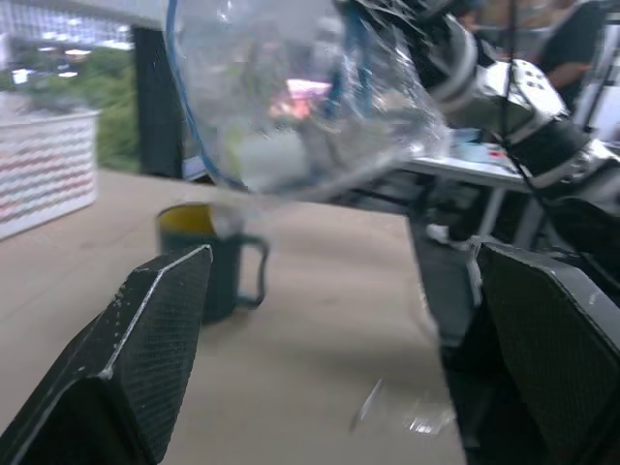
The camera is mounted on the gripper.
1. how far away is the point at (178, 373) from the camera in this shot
7.7 cm
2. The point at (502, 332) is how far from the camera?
8.6 cm
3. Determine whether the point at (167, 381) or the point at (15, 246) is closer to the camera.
The point at (167, 381)
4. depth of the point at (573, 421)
6.4 cm
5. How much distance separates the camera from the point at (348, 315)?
38.2 cm
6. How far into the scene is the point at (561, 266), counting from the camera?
7.5 cm
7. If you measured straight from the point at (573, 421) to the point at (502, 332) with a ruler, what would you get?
2.4 cm
